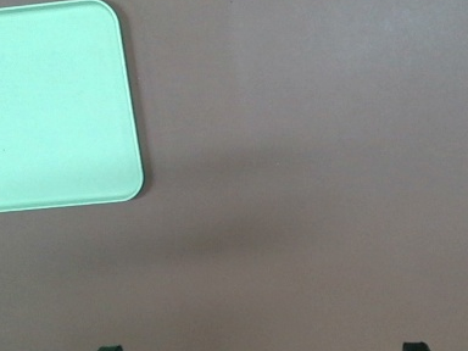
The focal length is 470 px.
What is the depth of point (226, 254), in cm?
66.5
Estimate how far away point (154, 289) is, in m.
0.679
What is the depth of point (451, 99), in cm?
61.1
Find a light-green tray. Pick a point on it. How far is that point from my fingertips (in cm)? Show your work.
Where the fingertips would meet: pixel (264, 350), depth ≈ 16.4 cm
Light-green tray: pixel (17, 106), depth ≈ 62.9 cm
Ahead = object depth − fingertip depth = 62.9 − 16.4 = 46.5 cm
Right of the fingertips ≈ -36.2 cm
Down from the fingertips ≈ -15.7 cm
Straight-line distance = √(ahead² + right² + down²) = √(46.5² + (-36.2)² + (-15.7)²) = 61.0 cm
